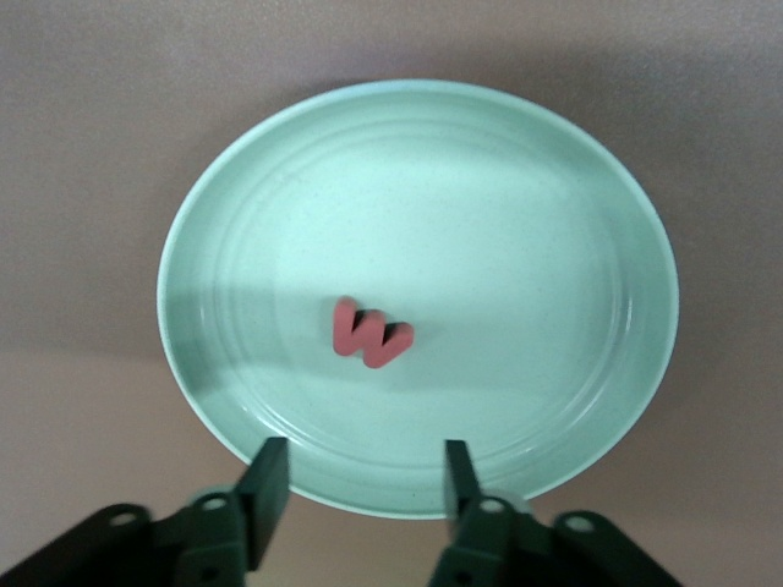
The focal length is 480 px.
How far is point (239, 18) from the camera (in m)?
0.16
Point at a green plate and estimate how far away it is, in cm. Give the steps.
Location: (447, 204)
Edges: (165, 352), (667, 241)
Size in the image = √((667 - 165)² + (352 - 241)²) = 514 px
Actual size ≈ 19.7 cm
Depth = focal length × actual size / size in the image = 480 × 19.7 / 514 = 18.4 cm
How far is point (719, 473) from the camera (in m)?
0.25
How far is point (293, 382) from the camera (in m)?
0.22
